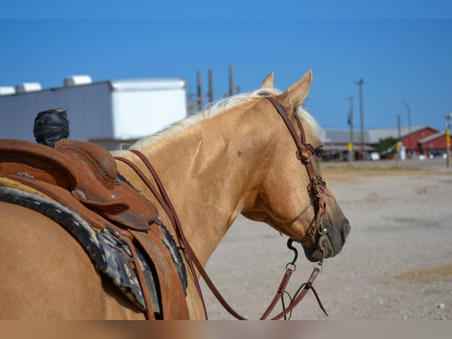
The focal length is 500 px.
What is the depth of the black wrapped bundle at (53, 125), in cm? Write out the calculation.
Endpoints: (51, 109), (51, 147)
True size ≈ 18.6 cm
Size in the image = 147 - 109 = 38 px
Depth = focal length × true size / size in the image = 500 × 18.6 / 38 = 244.7 cm
